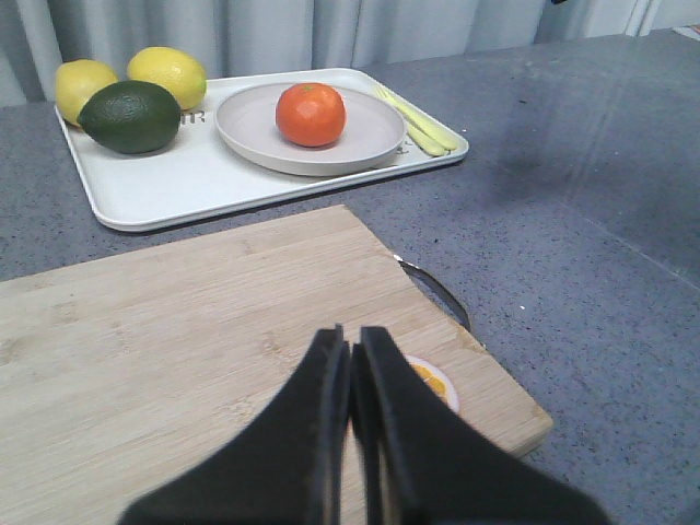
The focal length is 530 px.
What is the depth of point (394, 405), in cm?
8.5
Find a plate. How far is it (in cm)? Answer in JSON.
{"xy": [373, 136], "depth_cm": 59.9}
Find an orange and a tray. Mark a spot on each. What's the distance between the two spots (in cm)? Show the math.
Orange: pixel (310, 112), depth ≈ 52.0 cm
Tray: pixel (193, 181), depth ≈ 48.7 cm
Offset in the image plane ≈ 12.5 cm
Depth offset = 52.0 − 48.7 = 3.3 cm
Distance = √(offset in the image plane² + depth offset²) = √(12.5² + 3.3²) = 12.9 cm
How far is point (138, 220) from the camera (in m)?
0.43
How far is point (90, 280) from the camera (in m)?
0.35
